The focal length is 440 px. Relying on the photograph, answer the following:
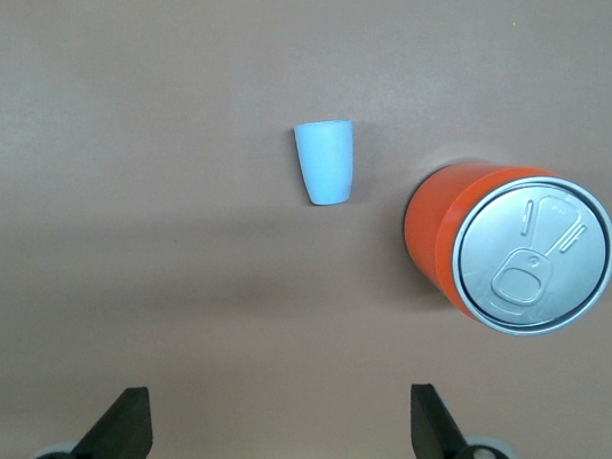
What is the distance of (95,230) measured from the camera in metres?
0.66

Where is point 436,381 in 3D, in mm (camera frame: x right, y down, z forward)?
(204, 238, 686)

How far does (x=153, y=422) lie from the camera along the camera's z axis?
0.71m

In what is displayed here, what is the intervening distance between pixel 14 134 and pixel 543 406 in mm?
897

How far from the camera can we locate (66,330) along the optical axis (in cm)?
68.5

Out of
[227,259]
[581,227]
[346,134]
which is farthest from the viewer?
[227,259]

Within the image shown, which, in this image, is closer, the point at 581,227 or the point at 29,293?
the point at 581,227

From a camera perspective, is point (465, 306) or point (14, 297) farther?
point (14, 297)

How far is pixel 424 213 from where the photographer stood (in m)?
0.55

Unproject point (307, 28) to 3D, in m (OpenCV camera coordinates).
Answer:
(0.002, -0.272, 0.596)

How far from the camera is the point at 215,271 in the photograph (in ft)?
2.17

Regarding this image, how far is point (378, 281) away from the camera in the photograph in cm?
65.9

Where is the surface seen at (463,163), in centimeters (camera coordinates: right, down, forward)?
(22.4, -9.4, 62.4)

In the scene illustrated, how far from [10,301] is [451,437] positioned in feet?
2.46

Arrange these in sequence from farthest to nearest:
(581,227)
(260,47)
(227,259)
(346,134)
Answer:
1. (227,259)
2. (260,47)
3. (346,134)
4. (581,227)

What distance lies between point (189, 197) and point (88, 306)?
234mm

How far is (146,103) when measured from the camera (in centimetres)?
61.9

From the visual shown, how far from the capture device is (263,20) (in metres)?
0.59

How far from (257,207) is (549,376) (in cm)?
52.0

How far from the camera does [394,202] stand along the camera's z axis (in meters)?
0.64

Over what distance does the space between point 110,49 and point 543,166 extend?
627mm

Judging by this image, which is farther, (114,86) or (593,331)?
(593,331)

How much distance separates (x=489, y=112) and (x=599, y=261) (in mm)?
261
